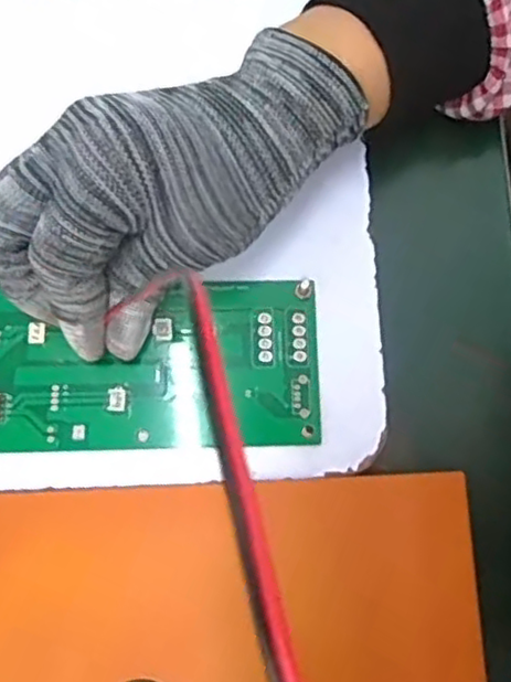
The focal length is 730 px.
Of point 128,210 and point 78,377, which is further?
point 78,377

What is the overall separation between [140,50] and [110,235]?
12.7 cm

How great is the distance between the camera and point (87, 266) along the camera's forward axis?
241 millimetres

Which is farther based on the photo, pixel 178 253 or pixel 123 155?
pixel 178 253

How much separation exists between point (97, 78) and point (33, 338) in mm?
121

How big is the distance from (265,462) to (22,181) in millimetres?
134

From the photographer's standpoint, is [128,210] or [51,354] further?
[51,354]

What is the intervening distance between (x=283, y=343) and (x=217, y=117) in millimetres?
93

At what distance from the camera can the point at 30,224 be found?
0.243 meters

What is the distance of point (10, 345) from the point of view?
0.285 m

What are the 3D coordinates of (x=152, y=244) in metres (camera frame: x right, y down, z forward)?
(-0.035, -0.033, 0.250)

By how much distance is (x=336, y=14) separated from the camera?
26.3cm

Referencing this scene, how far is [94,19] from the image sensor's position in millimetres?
317

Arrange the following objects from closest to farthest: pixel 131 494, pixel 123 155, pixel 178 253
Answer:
pixel 123 155, pixel 178 253, pixel 131 494

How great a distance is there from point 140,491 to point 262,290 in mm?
90

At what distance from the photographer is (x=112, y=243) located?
239 mm

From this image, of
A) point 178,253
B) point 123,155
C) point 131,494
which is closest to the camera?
point 123,155

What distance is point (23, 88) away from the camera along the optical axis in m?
0.315

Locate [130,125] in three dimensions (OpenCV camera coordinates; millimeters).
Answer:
(-39, -67, 224)

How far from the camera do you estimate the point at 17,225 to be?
24.1 centimetres

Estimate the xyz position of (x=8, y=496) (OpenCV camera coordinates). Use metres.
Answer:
(-0.092, 0.057, 0.277)

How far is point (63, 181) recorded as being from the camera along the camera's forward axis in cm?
23.0

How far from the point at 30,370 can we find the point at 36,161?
8.5cm
